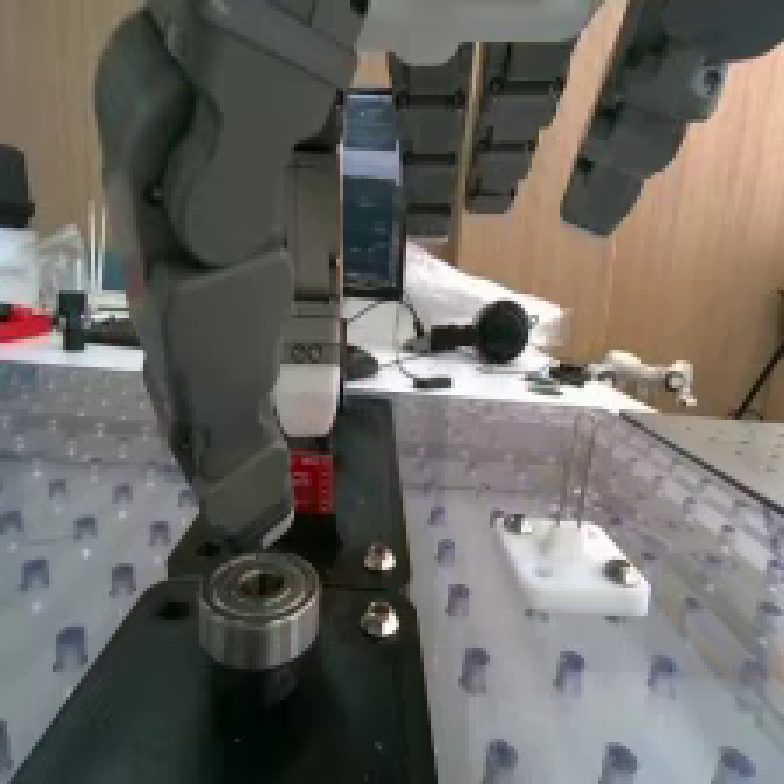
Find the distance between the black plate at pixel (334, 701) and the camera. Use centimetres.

~9.5 centimetres

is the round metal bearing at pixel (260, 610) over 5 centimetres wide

no

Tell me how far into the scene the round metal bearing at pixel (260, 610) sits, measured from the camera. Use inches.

~3.5 inches

